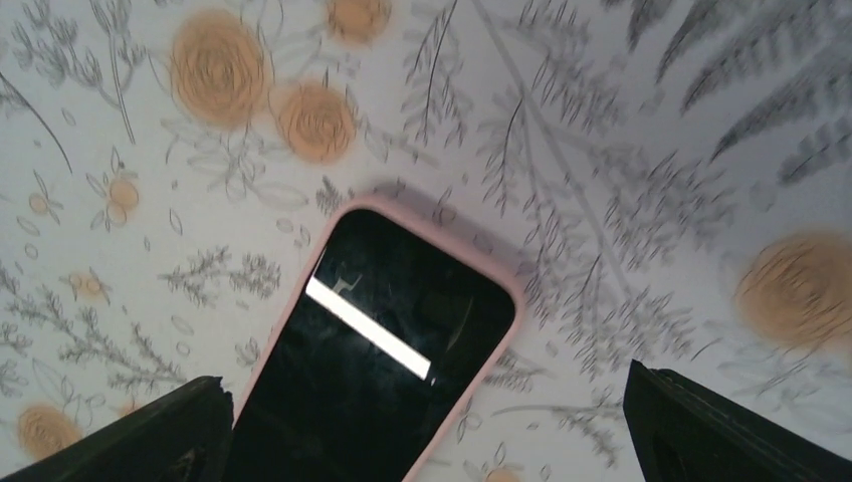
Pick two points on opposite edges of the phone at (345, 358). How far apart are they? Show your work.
Actual size ≈ 7.5 cm
Edge pixels: (278, 325), (454, 414)
Size in the image = √((454 - 278)² + (414 - 325)²) = 197 px
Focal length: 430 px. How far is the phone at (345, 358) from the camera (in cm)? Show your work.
Depth = focal length · actual size / size in the image = 430 · 7.5 / 197 = 16.4 cm
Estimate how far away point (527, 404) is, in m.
0.167
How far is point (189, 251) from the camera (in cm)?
17.4
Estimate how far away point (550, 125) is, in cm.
14.1
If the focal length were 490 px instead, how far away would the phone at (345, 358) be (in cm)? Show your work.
Depth = focal length · actual size / size in the image = 490 · 7.5 / 197 = 18.7 cm
